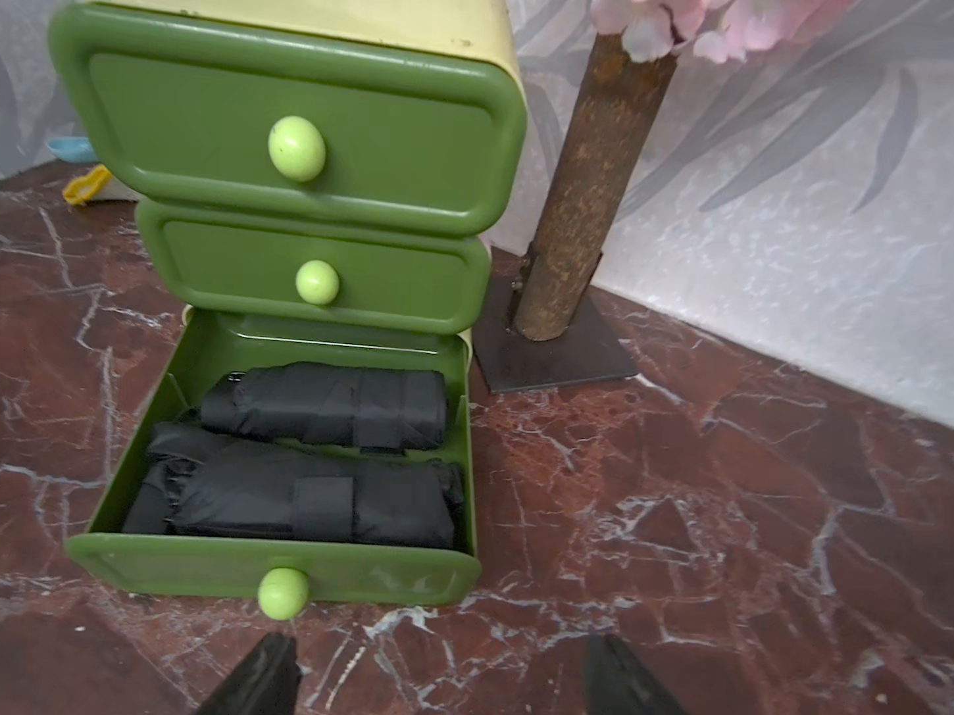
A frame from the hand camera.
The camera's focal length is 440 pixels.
Is the pale green knob's width under 52 mm? True or false?
True.
Tell me how far into the scene the bottom drawer sits, measured from the camera. (Unit: millimeters) Roughly is fine.
Approx. 225 mm.
So how far away from us is the pale green knob in this picture (millimeters)? Roughly is fine.
Approx. 216 mm.
